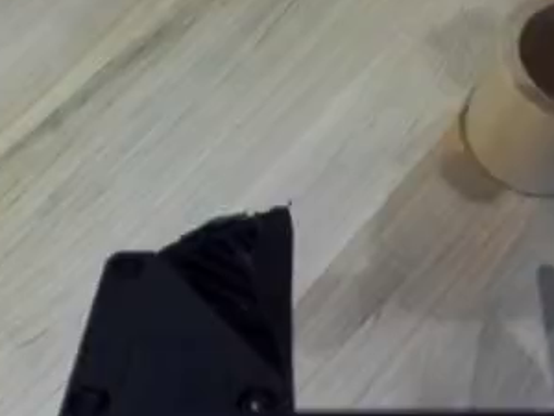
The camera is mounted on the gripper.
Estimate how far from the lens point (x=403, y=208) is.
approx. 0.269 m
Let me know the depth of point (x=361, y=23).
approx. 0.304 m
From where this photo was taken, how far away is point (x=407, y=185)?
approx. 0.272 m
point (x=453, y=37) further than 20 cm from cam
yes
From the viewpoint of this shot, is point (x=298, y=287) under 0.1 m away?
no
